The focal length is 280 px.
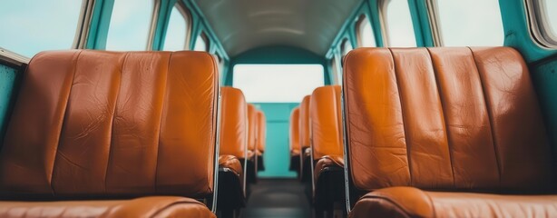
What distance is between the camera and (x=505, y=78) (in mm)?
1217

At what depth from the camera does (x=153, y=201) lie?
28.9 inches

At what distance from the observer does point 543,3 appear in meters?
1.44

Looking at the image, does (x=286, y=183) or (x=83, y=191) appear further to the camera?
(x=286, y=183)

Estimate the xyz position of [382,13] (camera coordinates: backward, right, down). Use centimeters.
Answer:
(-326, 120, -111)

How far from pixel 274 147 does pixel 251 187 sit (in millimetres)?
1561

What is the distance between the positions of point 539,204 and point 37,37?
7.86ft

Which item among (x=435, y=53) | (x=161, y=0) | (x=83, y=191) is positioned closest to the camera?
(x=83, y=191)

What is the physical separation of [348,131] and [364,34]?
3.18 m

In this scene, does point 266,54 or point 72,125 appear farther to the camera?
point 266,54

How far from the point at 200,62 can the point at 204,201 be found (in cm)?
61

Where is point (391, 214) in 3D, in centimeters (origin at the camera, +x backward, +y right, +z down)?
(-66, 27, 25)

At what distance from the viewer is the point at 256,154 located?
136 inches

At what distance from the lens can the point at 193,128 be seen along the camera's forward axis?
1.17 meters

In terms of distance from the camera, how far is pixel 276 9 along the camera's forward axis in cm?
428

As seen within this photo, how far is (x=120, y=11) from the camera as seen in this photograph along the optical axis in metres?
2.32

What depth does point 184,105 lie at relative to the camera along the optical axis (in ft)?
3.93

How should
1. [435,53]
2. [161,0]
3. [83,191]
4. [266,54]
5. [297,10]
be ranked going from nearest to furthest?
1. [83,191]
2. [435,53]
3. [161,0]
4. [297,10]
5. [266,54]

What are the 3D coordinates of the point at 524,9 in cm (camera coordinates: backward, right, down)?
(-144, 126, -51)

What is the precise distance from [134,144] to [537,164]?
1.60m

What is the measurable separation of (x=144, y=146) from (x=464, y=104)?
1340 mm

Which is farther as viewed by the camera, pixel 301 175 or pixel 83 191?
pixel 301 175

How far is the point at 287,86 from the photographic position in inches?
223
